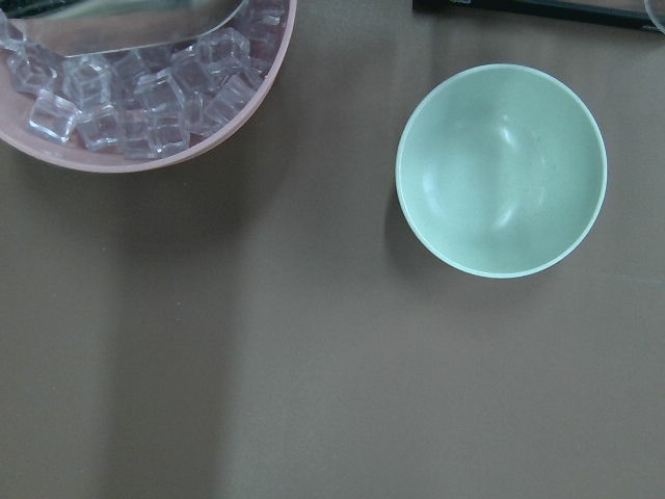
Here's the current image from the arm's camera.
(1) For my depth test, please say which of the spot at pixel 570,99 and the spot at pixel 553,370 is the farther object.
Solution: The spot at pixel 553,370.
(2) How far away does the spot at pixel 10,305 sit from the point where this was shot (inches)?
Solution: 13.7 inches.
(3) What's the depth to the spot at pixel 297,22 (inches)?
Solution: 13.9 inches.
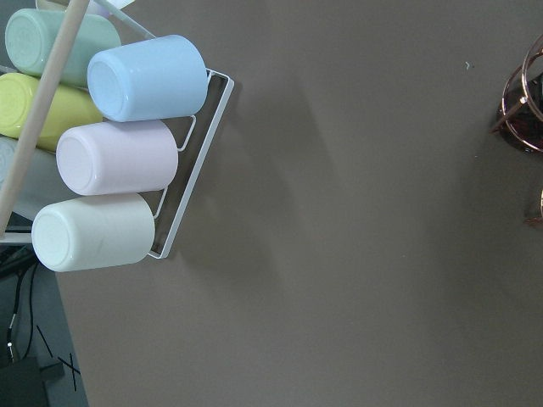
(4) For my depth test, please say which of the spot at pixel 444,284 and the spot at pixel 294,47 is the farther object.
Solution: The spot at pixel 294,47.
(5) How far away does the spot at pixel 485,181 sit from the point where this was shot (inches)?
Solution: 14.7 inches.
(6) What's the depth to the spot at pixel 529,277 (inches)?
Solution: 14.1 inches.
